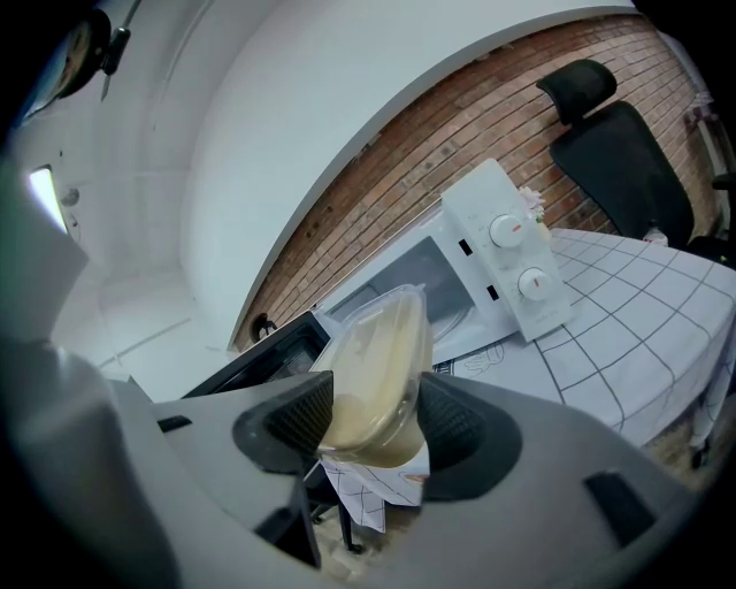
Q1. What's the range from the camera to pixel [269, 239] (inches)?
A1. 32.9in

Q2. Pixel [286, 260] is how far from the microwave at [506, 266] (inches)?
A2. 43.7in

Q3. Between pixel [213, 289] and pixel [234, 250], how far is it (inches)?
A3. 34.8in

